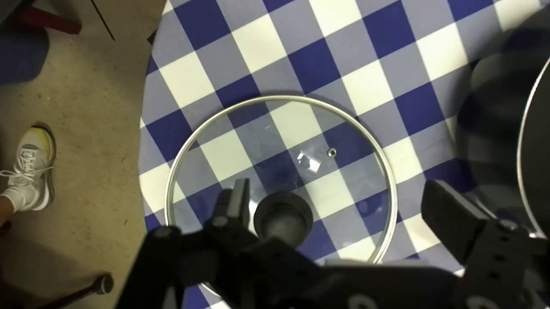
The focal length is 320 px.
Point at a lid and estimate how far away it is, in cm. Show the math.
Location: (281, 140)
Opposite edges: (180, 151), (396, 198)
Size in the image = sqrt((396 - 180)^2 + (198 - 151)^2) = 221 px
Real size: about 23.5 cm
Depth = focal length * real size / size in the image = 320 * 23.5 / 221 = 34.0 cm
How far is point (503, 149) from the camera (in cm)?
24.3
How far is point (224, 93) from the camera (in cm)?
32.3
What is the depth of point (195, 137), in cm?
33.0
